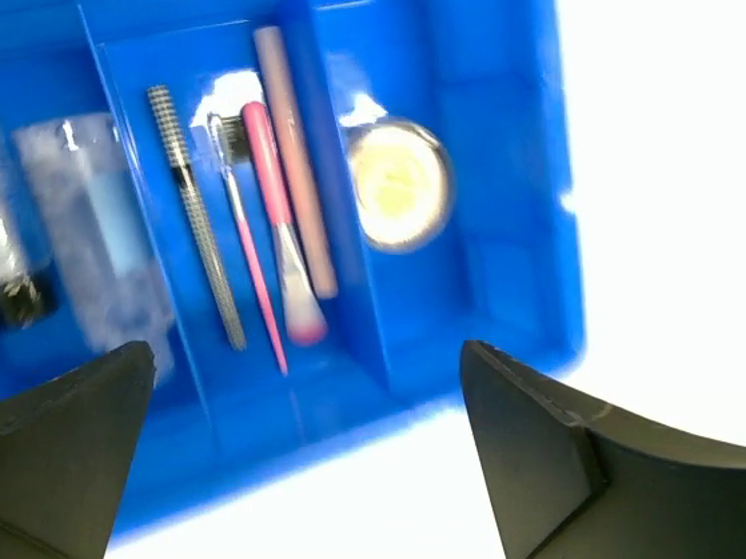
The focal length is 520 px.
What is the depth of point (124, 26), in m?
0.207
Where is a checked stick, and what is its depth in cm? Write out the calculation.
Position in the image: (196, 214)
Edge pixels: (156, 86), (242, 349)
Span in pixels = sqrt((242 - 156)**2 + (349 - 86)**2) = 277 px
Actual span ~ 13.0 cm
Depth = focal length * actual span / span in pixels = 520 * 13.0 / 277 = 24.4 cm
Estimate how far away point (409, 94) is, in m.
0.271
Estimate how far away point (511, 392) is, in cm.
10.7
